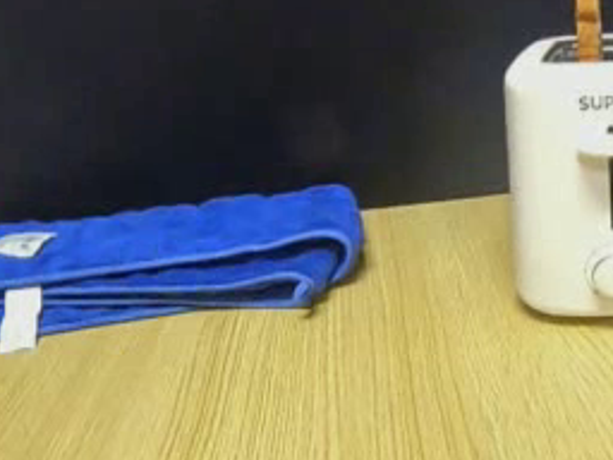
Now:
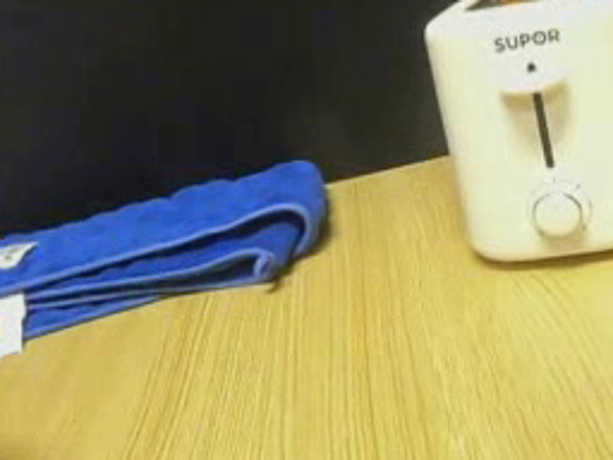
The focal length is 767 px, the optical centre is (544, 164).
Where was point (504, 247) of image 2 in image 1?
[556, 302]
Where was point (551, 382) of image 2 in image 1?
[606, 441]
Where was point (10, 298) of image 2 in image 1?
[26, 290]
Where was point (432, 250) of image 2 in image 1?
[471, 292]
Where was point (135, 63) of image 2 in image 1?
[183, 65]
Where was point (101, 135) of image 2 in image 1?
[136, 133]
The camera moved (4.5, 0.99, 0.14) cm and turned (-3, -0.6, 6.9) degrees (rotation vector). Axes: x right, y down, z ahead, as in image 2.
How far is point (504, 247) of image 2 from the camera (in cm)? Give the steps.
In image 1: (556, 302)
Lens distortion: too large to triangulate
Depth by eye ≈ 47.4 cm
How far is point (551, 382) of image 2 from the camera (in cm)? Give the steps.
In image 1: (606, 441)
Lens distortion: too large to triangulate
Depth by eye ≈ 33.9 cm
